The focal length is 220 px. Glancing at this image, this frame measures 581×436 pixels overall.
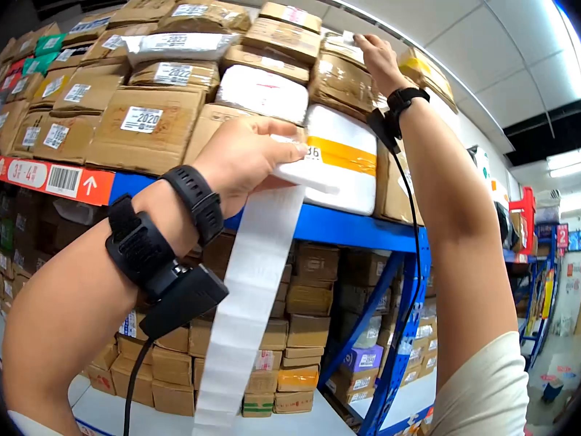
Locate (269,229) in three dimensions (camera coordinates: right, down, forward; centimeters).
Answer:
(-2.2, 1.3, 24.3)

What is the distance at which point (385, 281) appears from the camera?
482 mm

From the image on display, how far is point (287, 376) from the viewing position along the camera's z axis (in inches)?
18.31

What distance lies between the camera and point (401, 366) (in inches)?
13.88

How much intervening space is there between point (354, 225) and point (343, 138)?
0.14 metres

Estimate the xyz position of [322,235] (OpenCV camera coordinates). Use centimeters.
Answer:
(4.8, 2.6, 33.7)

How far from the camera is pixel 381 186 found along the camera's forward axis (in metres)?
0.35

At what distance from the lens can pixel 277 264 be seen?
0.798ft

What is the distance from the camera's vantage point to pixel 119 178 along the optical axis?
23.5 cm

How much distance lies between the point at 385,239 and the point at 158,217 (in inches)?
13.23

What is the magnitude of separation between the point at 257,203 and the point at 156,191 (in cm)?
12.8

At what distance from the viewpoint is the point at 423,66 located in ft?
1.43

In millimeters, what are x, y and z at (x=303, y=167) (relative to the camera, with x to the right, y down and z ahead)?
(19, -73, 320)

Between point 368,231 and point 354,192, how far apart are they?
0.230ft

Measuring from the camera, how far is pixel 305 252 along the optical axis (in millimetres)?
532

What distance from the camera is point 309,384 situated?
467 millimetres

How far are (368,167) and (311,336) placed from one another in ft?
1.34
